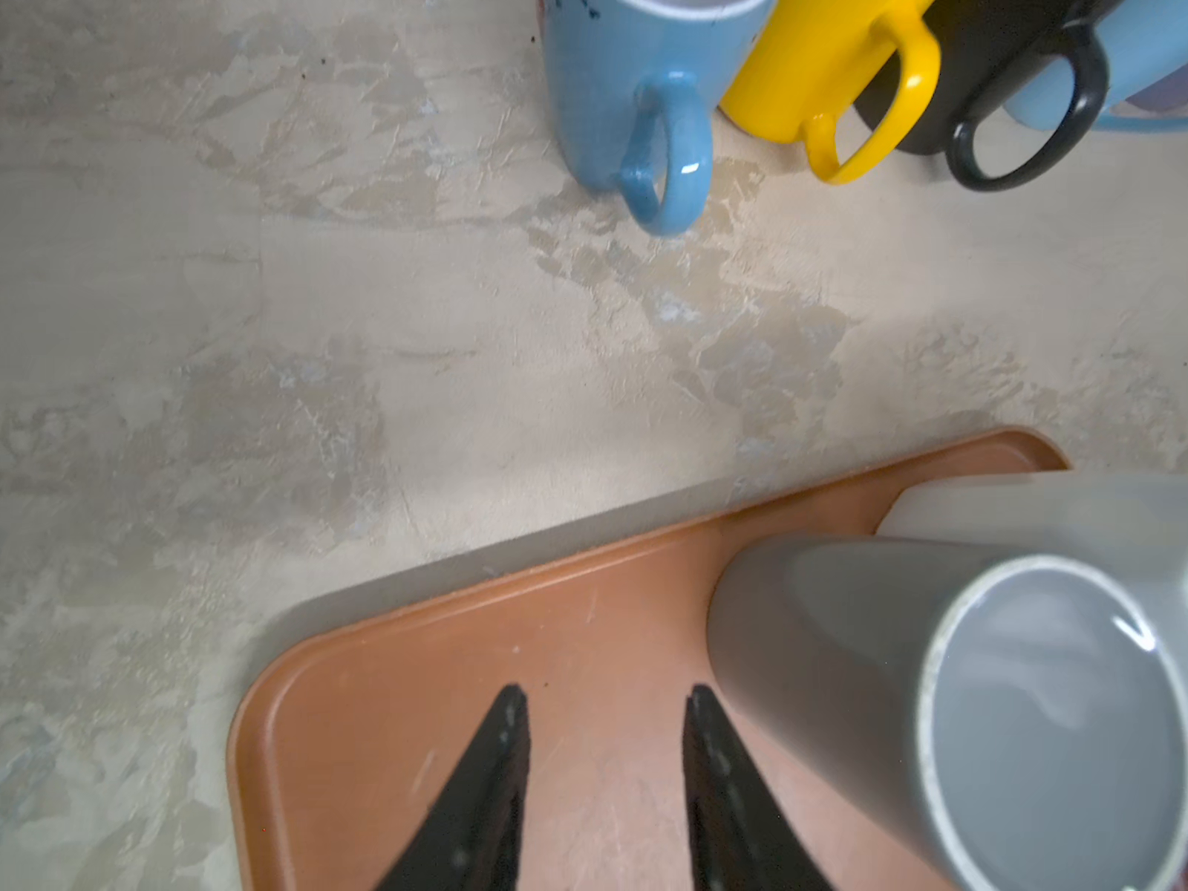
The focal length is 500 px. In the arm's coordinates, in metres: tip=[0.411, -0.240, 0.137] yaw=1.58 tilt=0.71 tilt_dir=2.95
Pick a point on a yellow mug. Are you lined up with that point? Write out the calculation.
Yellow mug: pixel (826, 47)
Going straight down, the gripper lands at: (561, 630)
Gap right in the picture: about 0.099 m
Gap up in the picture: about 0.214 m
Picture right, in the arm's axes = (cos(yaw), sin(yaw)) = (cos(1.58), sin(1.58)) = (-0.009, 1.000)
Picture up, in the arm's axes = (-sin(yaw), cos(yaw)) = (-1.000, -0.009)
Move = gap right * picture right + gap up * picture up = 0.099 * (-0.009, 1.000) + 0.214 * (-1.000, -0.009) = (-0.215, 0.097) m
Target = tip + move = (0.411, -0.240) + (-0.215, 0.097) = (0.196, -0.143) m
Distance to move = sqrt((-0.215)^2 + 0.097^2) = 0.236 m
Lined up (within 0.02 m)? 0.236 >= 0.02, so no
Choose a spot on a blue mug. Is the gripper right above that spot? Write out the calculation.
Blue mug: pixel (642, 60)
Going straight down, the gripper lands at: (561, 630)
Gap right in the picture: about 0.016 m
Gap up in the picture: about 0.168 m
Picture right, in the arm's axes = (cos(yaw), sin(yaw)) = (cos(1.58), sin(1.58)) = (-0.009, 1.000)
Picture up, in the arm's axes = (-sin(yaw), cos(yaw)) = (-1.000, -0.009)
Move = gap right * picture right + gap up * picture up = 0.016 * (-0.009, 1.000) + 0.168 * (-1.000, -0.009) = (-0.168, 0.014) m
Target = tip + move = (0.411, -0.240) + (-0.168, 0.014) = (0.243, -0.226) m
Distance to move = sqrt((-0.168)^2 + 0.014^2) = 0.169 m
Lined up (within 0.02 m)? 0.169 >= 0.02, so no
